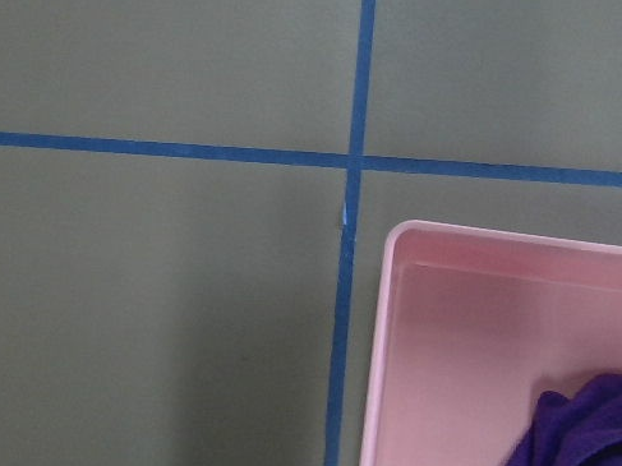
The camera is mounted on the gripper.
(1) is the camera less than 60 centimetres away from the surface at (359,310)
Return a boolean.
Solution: true
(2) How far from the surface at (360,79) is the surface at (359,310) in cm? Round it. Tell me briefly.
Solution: Roughly 16 centimetres in a straight line.
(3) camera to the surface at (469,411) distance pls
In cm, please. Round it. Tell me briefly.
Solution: Its depth is about 37 centimetres.
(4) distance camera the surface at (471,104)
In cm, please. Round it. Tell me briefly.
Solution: That's 40 centimetres.
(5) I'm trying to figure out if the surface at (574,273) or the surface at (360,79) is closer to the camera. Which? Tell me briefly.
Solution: The closer one is the surface at (574,273).
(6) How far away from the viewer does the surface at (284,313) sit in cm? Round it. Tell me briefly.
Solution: Somewhere near 40 centimetres.
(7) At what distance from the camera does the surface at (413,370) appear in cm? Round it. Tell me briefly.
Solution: Approximately 38 centimetres.
